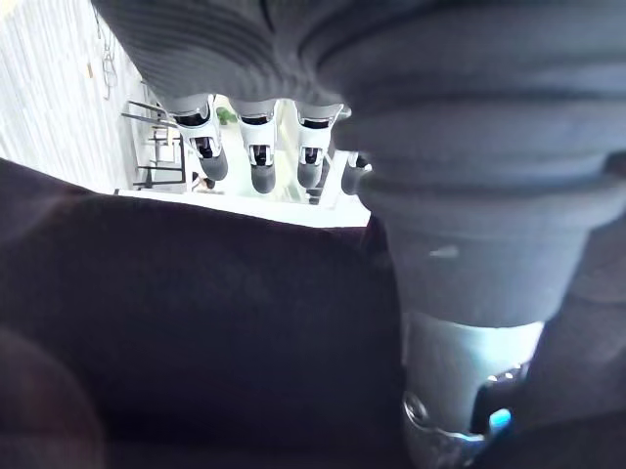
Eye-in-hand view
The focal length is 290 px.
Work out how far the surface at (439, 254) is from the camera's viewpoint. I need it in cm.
6.4 cm
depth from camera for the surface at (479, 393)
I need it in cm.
7.6 cm
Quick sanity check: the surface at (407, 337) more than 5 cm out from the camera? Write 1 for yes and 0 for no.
1
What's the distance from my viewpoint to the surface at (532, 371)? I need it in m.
0.075 m
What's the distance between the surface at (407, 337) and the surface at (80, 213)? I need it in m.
0.113 m
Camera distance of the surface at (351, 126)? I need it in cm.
6.2 cm
